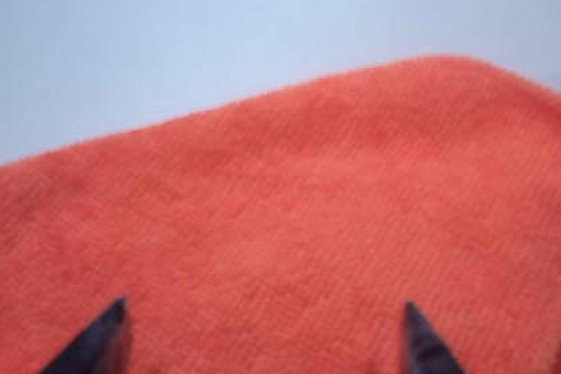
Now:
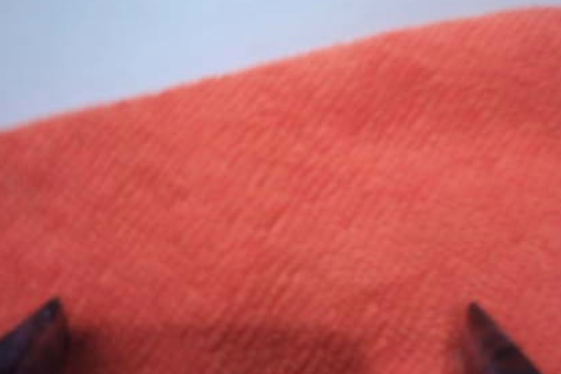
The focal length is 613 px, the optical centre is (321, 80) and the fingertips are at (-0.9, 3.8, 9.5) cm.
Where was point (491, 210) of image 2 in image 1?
[392, 195]
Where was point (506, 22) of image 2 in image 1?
[404, 68]
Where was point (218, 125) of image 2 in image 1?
[203, 150]
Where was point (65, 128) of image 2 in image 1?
[95, 150]
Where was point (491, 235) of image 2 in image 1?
[391, 210]
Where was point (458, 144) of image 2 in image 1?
[371, 155]
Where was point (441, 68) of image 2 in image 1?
[359, 103]
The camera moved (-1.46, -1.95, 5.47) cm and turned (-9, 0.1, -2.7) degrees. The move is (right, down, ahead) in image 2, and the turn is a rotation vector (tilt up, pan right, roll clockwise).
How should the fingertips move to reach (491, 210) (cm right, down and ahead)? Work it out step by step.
In image 1: (392, 195)
Lens distortion: small
Without the rotation = (392, 195) rotated by (9, -0.1, 2.7) degrees = (387, 101)
Disparity in y = 101 − 210 = -109 px
Pixels from centre = 101 − 80 = 21 px
Depth = (focal length × move down − pixels from centre × move ahead) ÷ disparity = (613 × (-1.95) − 21 × 5.47) ÷ (-109) = (-1195.35 − 114.87) ÷ (-109) = -1310.22 ÷ (-109) = 12.0 cm
Right of the camera = (x − centre x) × depth ÷ focal length = (491 − 321) × 12.0 ÷ 613 = 3.3 cm
Down from the camera = (y − centre y) × depth ÷ focal length = (210 − 80) × 12.0 ÷ 613 = 2.5 cm
From the fingertips = (right, down, depth) − fingertips = (3.3, 2.5, 12.0) − (-0.9, 3.8, 9.5) = (4.2, -1.3, 2.5) cm
Between the fingers? no
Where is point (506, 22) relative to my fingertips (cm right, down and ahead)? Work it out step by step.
In image 1: (404, 68)
Lens distortion: small
Without the rotation = (404, 68) rotated by (9, -0.1, 2.7) degrees = (407, -25)
Disparity in x = 407 − 506 = -99 px
Pixels from centre = 407 − 321 = 86 px
Depth = (focal length × move right − pixels from centre × move ahead) ÷ disparity = (613 × (-1.46) − 86 × 5.47) ÷ (-99) = (-894.98 − 470.42) ÷ (-99) = -1365.4 ÷ (-99) = 13.8 cm
Right of the camera = (x − centre x) × depth ÷ focal length = (506 − 321) × 13.8 ÷ 613 = 4.2 cm
Down from the camera = (y − centre y) × depth ÷ focal length = (22 − 80) × 13.8 ÷ 613 = -1.3 cm
From the fingertips = (right, down, depth) − fingertips = (4.2, -1.3, 13.8) − (-0.9, 3.8, 9.5) = (5.1, -5.1, 4.3) cm
Between the fingers? no
